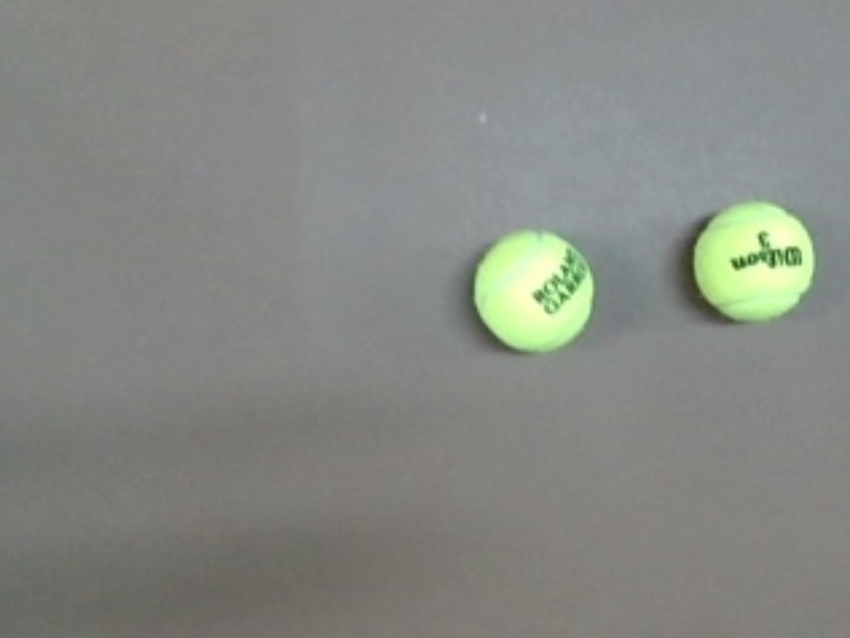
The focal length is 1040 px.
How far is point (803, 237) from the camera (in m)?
0.584
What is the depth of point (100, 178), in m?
0.607
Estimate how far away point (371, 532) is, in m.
0.632
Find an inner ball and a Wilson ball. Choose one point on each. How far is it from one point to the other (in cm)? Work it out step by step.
Inner ball: at (532, 290), depth ≈ 56.7 cm
Wilson ball: at (754, 261), depth ≈ 57.3 cm
Difference in the image plane ≈ 12.4 cm
Depth difference = 57.3 − 56.7 = 0.6 cm
Total distance = √(difference in the image plane² + depth difference²) = √(12.4² + 0.6²) = 12.4 cm
